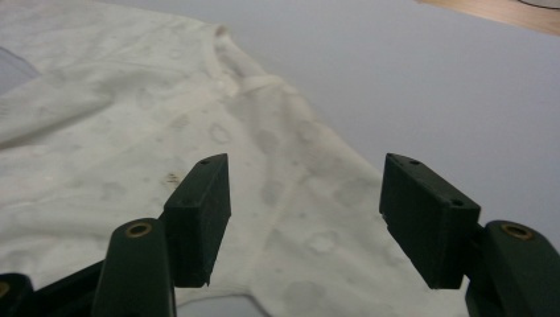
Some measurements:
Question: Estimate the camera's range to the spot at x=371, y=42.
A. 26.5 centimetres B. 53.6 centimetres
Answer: A

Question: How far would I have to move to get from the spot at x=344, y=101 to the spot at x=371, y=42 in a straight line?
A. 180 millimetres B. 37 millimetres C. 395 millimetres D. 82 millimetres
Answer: D

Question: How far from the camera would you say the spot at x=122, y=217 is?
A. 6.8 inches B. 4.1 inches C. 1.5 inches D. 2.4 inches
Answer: A

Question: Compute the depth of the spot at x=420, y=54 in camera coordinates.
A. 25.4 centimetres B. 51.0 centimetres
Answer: A

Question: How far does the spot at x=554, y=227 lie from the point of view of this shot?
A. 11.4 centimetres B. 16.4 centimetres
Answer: B

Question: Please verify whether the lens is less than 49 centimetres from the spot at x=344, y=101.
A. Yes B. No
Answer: A

